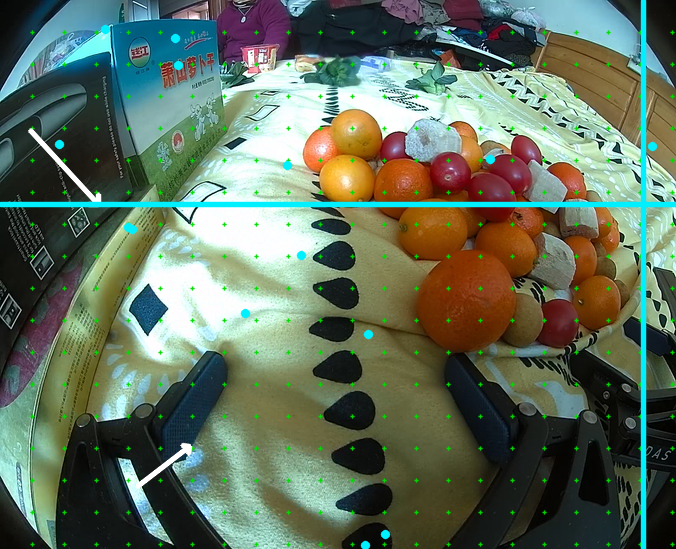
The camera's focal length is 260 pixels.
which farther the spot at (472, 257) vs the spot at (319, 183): the spot at (319, 183)
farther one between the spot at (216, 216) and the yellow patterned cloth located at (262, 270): the spot at (216, 216)
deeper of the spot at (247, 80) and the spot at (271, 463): the spot at (247, 80)
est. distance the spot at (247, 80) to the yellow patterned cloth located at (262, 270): 708 mm
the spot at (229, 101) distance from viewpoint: 325 mm
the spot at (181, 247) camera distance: 122 mm
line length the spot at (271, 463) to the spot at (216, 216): 128 mm
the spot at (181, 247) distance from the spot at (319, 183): 98 mm
